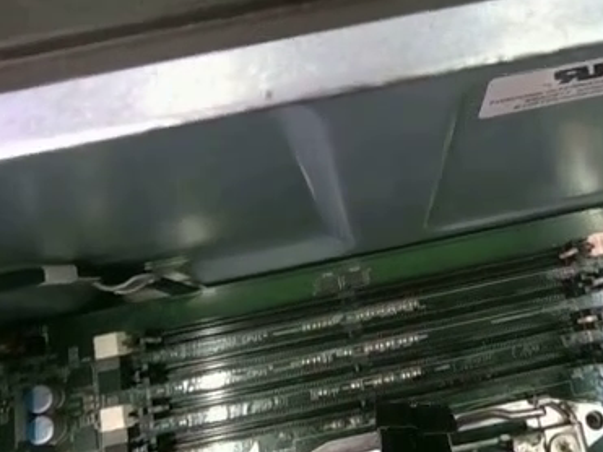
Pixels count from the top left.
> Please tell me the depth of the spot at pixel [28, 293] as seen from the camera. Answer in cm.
Approx. 18.5 centimeters
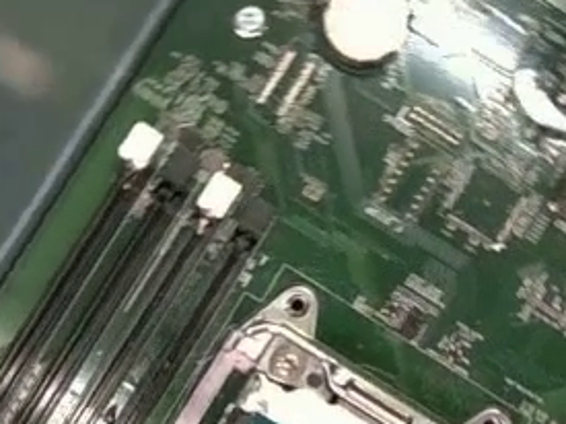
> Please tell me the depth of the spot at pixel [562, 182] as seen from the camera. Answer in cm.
Approx. 20.2 centimeters
